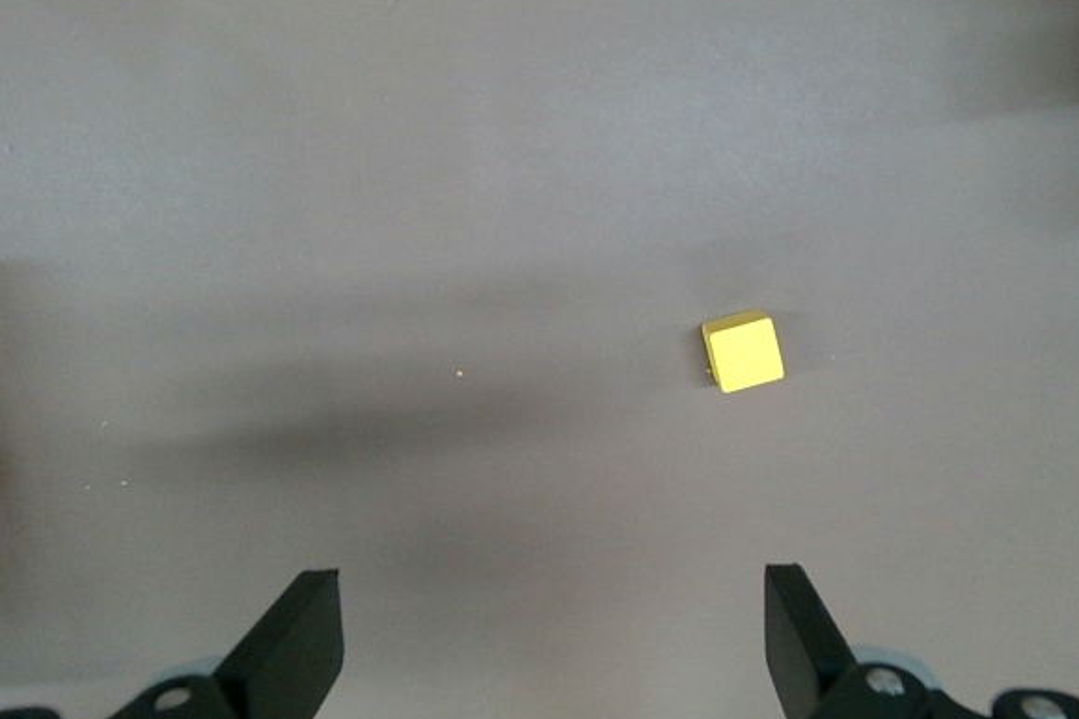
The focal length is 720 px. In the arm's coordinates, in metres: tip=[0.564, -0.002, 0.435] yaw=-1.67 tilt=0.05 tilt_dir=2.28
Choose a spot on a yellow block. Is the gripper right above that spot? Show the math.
Yellow block: pixel (744, 354)
Where the gripper would land: (600, 309)
Offset right in the image: about 0.111 m
Offset up in the image: about -0.030 m
Image right, in the arm's axes = (cos(yaw), sin(yaw)) = (cos(-1.67), sin(-1.67)) = (-0.099, -0.995)
Image up, in the arm's axes = (-sin(yaw), cos(yaw)) = (0.995, -0.099)
Move = offset right * image right + offset up * image up = 0.111 * (-0.099, -0.995) + (-0.030) * (0.995, -0.099) = (-0.041, -0.107) m
New position = tip + move = (0.564, -0.002) + (-0.041, -0.107) = (0.523, -0.109) m
Distance to move = sqrt((-0.041)^2 + (-0.107)^2) = 0.115 m
Lined up (within 0.02 m)? 0.115 >= 0.02, so no
